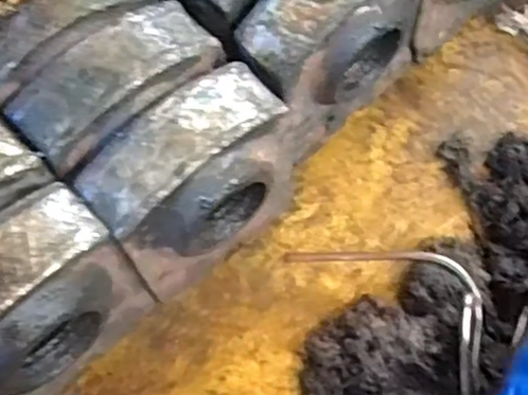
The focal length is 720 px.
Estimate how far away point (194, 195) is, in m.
0.557
